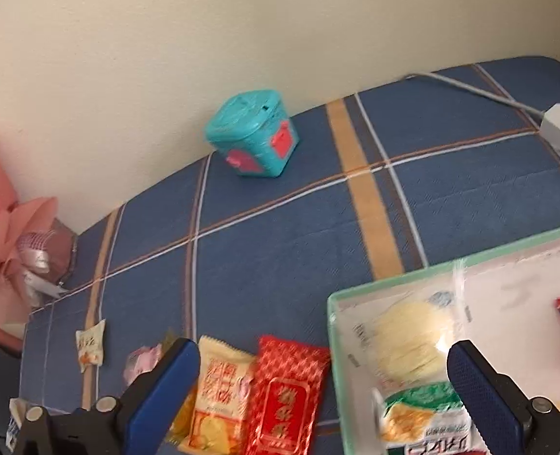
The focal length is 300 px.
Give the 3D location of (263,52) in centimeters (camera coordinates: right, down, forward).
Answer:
(-2.9, -22.9, 34.3)

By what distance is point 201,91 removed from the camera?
37.9 centimetres

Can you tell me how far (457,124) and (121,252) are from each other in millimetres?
504

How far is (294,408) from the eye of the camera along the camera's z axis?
201 millimetres

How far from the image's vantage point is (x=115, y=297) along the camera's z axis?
0.385 metres

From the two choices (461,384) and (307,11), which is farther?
(307,11)

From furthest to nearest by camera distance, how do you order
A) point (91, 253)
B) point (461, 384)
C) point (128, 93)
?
point (91, 253) → point (128, 93) → point (461, 384)

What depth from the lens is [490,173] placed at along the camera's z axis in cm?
23.9

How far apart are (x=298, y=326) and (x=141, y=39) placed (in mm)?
394

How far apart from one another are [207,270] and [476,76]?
1.456ft

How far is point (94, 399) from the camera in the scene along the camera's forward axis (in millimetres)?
311

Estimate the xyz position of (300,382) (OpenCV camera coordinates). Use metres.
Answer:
(0.014, 0.121, 0.211)

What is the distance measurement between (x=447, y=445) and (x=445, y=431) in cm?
1.4

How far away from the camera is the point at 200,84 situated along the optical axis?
370 millimetres

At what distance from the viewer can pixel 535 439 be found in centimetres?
3.7

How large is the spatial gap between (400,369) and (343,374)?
4.8 cm

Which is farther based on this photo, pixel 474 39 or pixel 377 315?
pixel 474 39

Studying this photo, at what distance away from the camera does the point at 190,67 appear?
349 millimetres

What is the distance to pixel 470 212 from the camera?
0.230 m

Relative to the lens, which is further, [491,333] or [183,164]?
[183,164]

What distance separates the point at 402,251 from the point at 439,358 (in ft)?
0.360

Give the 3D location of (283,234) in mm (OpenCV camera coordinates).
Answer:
(3, 7, 305)

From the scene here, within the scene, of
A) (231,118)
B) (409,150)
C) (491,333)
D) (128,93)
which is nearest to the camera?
(491,333)
